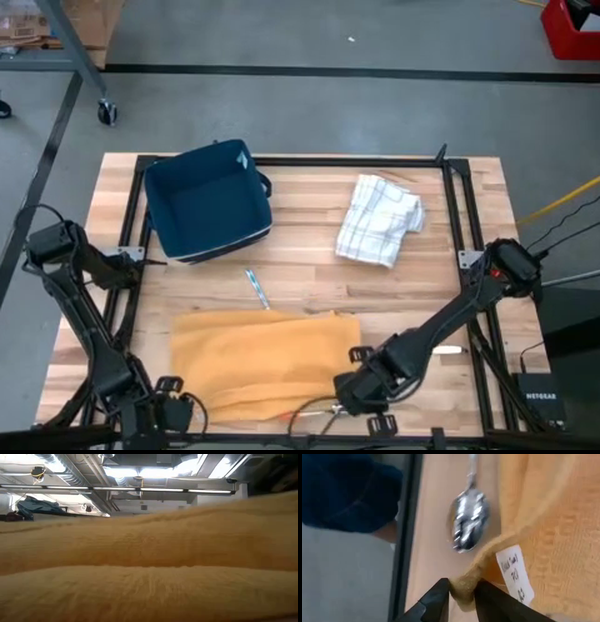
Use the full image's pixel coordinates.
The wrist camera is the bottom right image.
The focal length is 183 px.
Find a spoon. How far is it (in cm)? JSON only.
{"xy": [470, 515], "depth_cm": 14.5}
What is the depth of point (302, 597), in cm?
125.8
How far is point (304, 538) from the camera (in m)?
1.16
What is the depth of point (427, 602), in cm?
7.1
